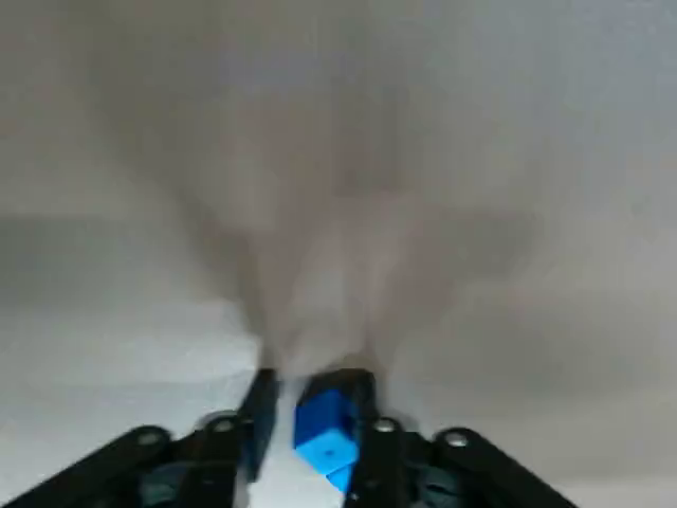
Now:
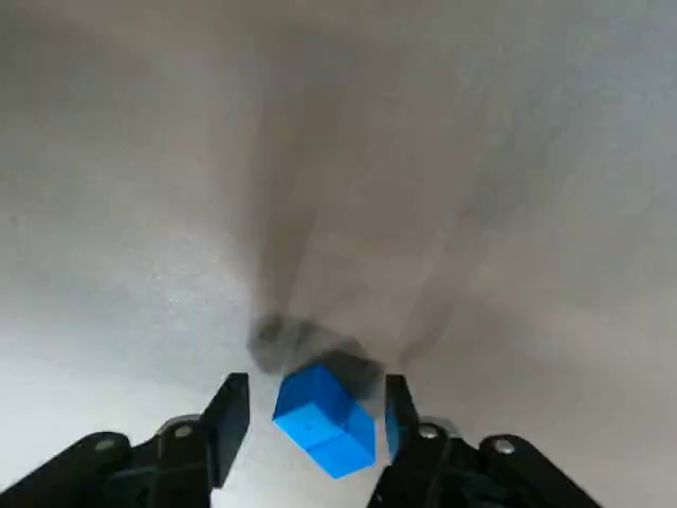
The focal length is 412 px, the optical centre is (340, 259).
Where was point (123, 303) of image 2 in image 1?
[115, 424]
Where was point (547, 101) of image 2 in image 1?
[374, 105]
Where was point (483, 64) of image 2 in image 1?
[302, 100]
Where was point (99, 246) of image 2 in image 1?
[72, 385]
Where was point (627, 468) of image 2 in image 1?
[651, 390]
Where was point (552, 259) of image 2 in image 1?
[461, 234]
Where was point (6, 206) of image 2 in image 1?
out of view
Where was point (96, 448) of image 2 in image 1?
on the gripper
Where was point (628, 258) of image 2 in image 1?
[531, 203]
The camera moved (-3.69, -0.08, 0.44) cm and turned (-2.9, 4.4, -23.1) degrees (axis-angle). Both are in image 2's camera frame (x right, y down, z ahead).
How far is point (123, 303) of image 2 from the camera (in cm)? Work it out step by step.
Same point in image 1: (115, 424)
Lens distortion: small
Without the rotation = (115, 424) rotated by (2.9, -4.4, 23.1) degrees = (31, 298)
Disparity in x = 31 - 123 = -92 px
Pixels from centre = 31 - 340 = -309 px
Depth = (focal length × move right - pixels from centre × move ahead) / disparity = (412 × (-3.69) - (-309) × 0.44) / (-92) = (-1520.28 - (-135.96)) / (-92) = -1384.32 / (-92) = 15.0 cm
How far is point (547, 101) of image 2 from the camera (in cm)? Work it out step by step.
Same point in image 1: (374, 105)
Lens distortion: small
Without the rotation = (374, 105) rotated by (2.9, -4.4, 23.1) degrees = (406, 103)
Disparity in x = 406 - 547 = -141 px
Pixels from centre = 406 - 340 = 66 px
Depth = (focal length × move right - pixels from centre × move ahead) / disparity = (412 × (-3.69) - 66 × 0.44) / (-141) = (-1520.28 - 29.04) / (-141) = -1549.32 / (-141) = 11.0 cm
